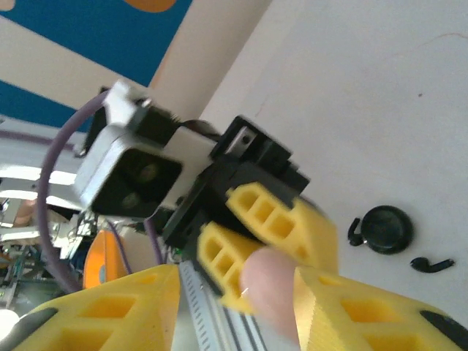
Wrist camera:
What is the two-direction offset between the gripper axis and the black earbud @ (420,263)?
Right: 16.5 centimetres and down: 11.3 centimetres.
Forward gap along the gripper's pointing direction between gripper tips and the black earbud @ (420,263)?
Approximately 12.5 centimetres.
